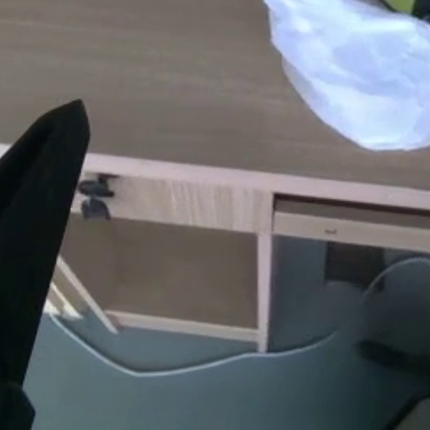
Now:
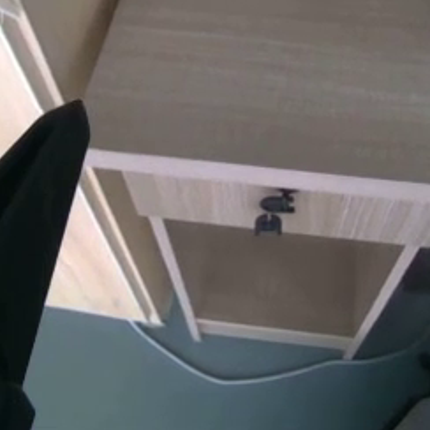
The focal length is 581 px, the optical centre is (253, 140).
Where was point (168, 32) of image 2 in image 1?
[1, 21]
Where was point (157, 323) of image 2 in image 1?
[75, 315]
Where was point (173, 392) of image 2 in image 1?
[89, 383]
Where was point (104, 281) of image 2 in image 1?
hidden
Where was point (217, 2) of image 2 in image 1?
out of view
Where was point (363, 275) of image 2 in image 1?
hidden
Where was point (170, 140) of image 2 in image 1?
out of view
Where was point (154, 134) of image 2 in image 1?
out of view
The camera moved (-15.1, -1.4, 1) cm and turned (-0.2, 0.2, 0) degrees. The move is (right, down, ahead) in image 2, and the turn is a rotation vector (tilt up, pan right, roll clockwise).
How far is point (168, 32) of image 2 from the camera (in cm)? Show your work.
Match in image 1: (1, 21)
Lens distortion: small
With the camera's turn undone = (1, 21) rotated by (0.2, -0.2, 0) degrees = (-2, 19)
Shift in x = -2 - 168 = -170 px
Pixels from centre = -2 - 253 = -255 px
Depth = (focal length × move right - pixels from centre × move ahead) / shift = (581 × (-15.1) - (-255) × 1) / (-170) = (-8773.1 - (-255)) / (-170) = -8518.1 / (-170) = 50.1 cm
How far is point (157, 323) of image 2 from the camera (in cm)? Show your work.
Match in image 1: (75, 315)
Lens distortion: small
With the camera's turn undone = (75, 315) rotated by (0.2, -0.2, 0) degrees = (73, 313)
Shift in x = 73 - 157 = -84 px
Pixels from centre = 73 - 253 = -180 px
Depth = (focal length × move right - pixels from centre × move ahead) / shift = (581 × (-15.1) - (-180) × 1) / (-84) = (-8773.1 - (-180)) / (-84) = -8593.1 / (-84) = 102.3 cm
